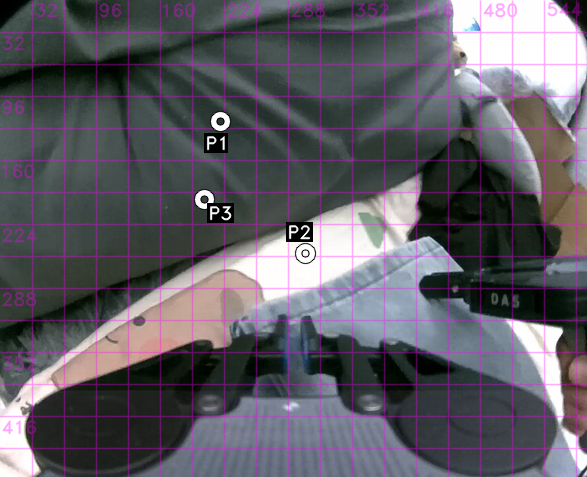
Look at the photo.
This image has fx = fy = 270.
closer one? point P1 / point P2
point P1

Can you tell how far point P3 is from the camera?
0.210 m

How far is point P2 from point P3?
0.120 m

